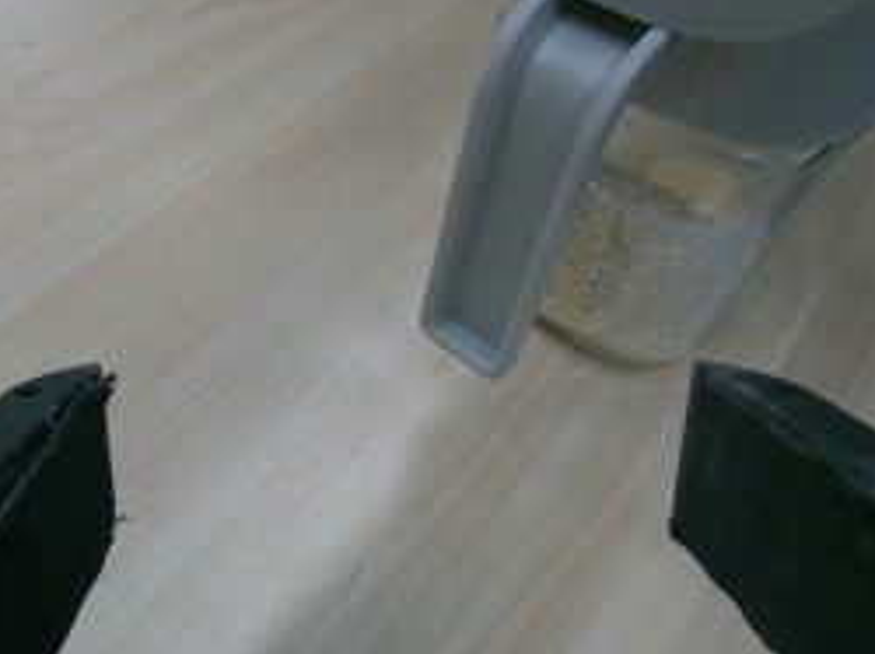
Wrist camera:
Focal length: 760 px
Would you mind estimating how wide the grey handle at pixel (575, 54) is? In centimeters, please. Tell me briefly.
Roughly 2.2 centimeters.
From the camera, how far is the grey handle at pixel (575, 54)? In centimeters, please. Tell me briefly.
Close to 11.7 centimeters.
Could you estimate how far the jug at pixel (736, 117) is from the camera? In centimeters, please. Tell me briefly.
Close to 13.0 centimeters.
